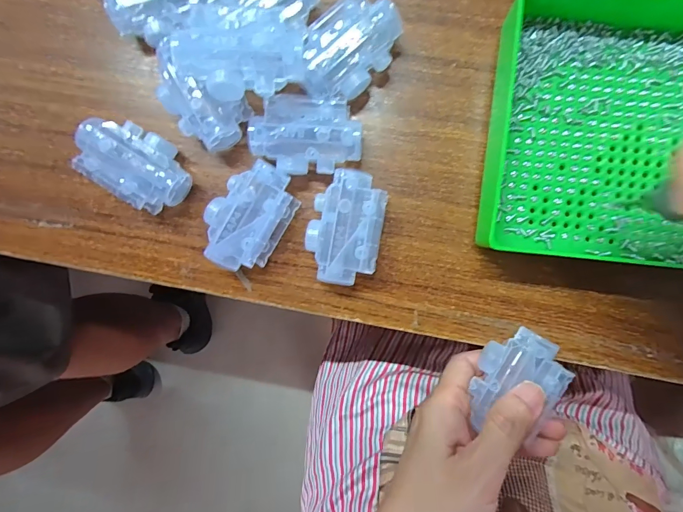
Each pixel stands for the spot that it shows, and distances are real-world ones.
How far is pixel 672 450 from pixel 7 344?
773 millimetres

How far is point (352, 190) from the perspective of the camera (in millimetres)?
223

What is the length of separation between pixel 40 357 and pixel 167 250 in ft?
0.956

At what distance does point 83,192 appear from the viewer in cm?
25.7

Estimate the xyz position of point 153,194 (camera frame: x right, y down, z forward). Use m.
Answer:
(-0.120, -0.039, 0.237)

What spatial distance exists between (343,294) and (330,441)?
189 millimetres

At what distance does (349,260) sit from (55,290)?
1.351ft

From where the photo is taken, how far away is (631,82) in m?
0.226

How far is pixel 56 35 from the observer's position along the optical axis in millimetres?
255

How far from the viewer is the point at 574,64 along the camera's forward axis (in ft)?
0.746

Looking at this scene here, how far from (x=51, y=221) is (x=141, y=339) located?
1.570ft

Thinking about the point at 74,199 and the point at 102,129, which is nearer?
the point at 102,129

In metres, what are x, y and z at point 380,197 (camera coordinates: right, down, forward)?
(0.023, -0.035, 0.221)

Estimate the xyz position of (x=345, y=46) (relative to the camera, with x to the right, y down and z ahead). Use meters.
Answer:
(0.002, -0.126, 0.222)

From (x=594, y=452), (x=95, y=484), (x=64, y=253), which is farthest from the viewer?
(x=95, y=484)

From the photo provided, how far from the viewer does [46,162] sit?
257 mm

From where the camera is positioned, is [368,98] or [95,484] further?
[95,484]

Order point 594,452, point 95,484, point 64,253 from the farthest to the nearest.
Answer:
1. point 95,484
2. point 594,452
3. point 64,253

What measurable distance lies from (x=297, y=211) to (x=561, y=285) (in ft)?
0.599

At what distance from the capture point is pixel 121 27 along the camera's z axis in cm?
23.6

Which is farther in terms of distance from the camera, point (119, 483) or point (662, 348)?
point (119, 483)

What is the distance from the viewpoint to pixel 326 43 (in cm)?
22.0

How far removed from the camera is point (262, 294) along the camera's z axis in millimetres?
254
